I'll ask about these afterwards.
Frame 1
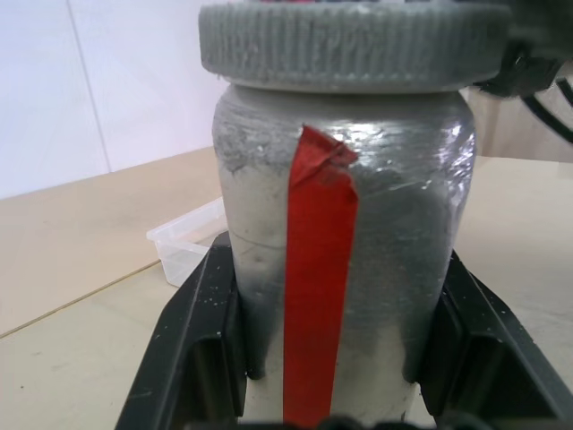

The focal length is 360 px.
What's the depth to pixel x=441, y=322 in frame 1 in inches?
2.6 inches
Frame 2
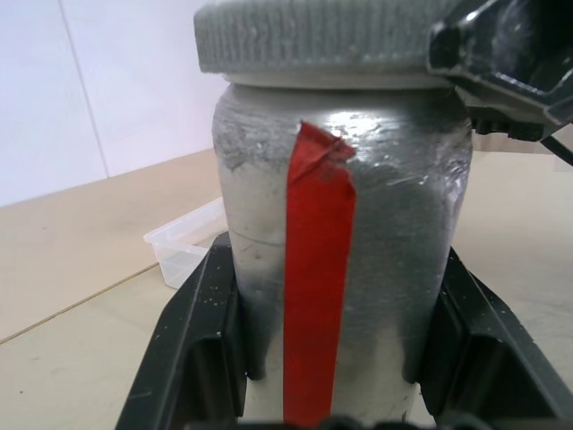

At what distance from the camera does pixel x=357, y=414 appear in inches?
2.7 inches
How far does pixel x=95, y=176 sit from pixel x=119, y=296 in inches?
16.5 inches
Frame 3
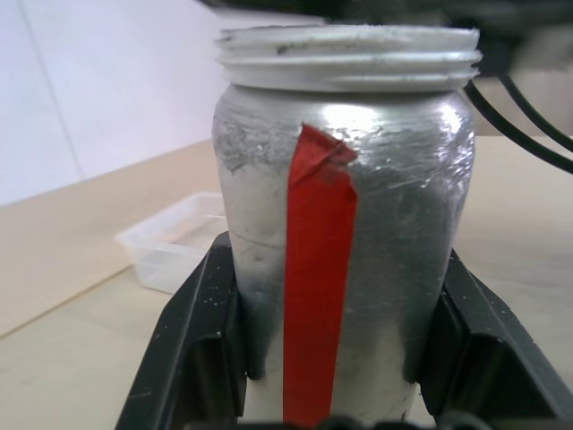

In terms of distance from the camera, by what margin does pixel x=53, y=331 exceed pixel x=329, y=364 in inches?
6.8 inches
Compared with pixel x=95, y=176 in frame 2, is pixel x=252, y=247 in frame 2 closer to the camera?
Yes
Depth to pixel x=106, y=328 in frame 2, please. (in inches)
9.2 inches
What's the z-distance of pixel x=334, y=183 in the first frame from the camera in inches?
2.2 inches
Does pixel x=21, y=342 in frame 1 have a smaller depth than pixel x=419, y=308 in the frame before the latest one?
No
